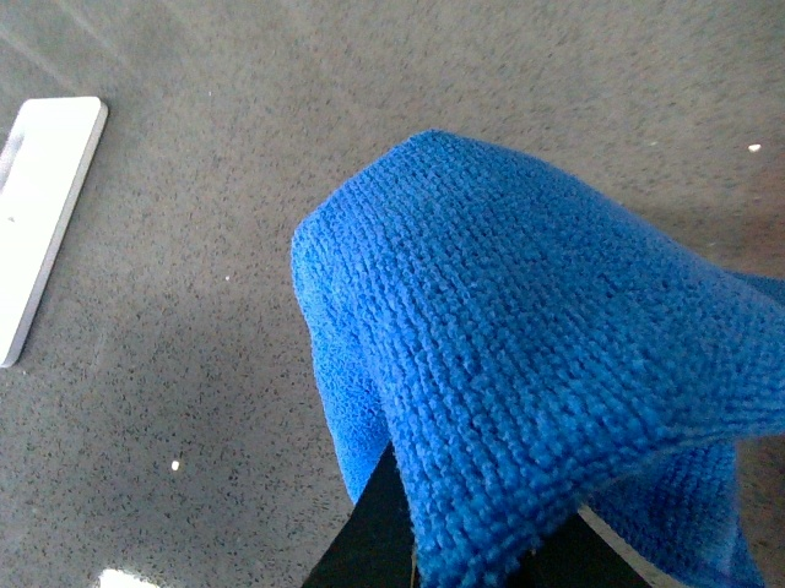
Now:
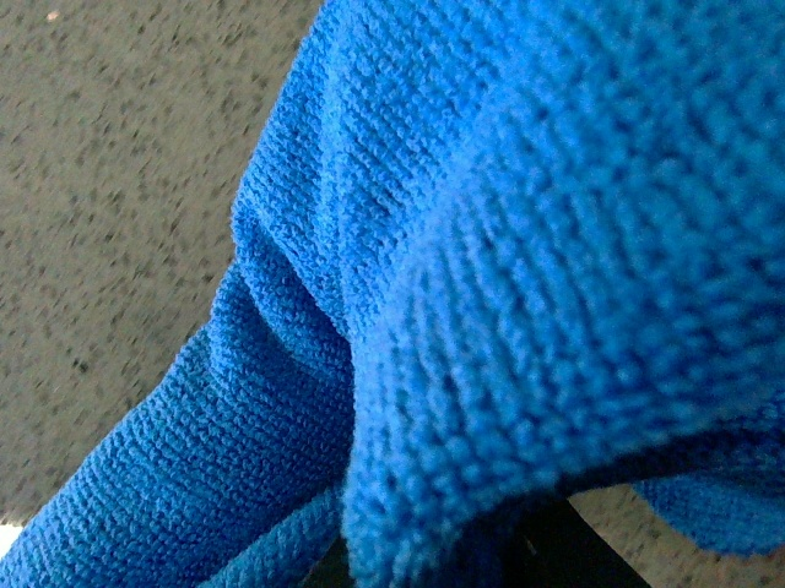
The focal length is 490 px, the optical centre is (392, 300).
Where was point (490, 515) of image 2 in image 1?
on the gripper
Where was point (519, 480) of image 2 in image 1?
on the gripper
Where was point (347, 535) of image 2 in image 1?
on the gripper
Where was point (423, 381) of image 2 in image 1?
moved
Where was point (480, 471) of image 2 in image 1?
on the gripper
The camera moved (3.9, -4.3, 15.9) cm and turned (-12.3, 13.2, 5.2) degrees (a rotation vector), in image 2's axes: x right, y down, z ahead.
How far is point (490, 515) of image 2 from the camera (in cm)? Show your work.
In image 1: it moves with the camera, so can't triangulate
Estimated depth ≈ 5.6 cm
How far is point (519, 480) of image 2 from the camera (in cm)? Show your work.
In image 1: it moves with the camera, so can't triangulate
Estimated depth ≈ 5.4 cm
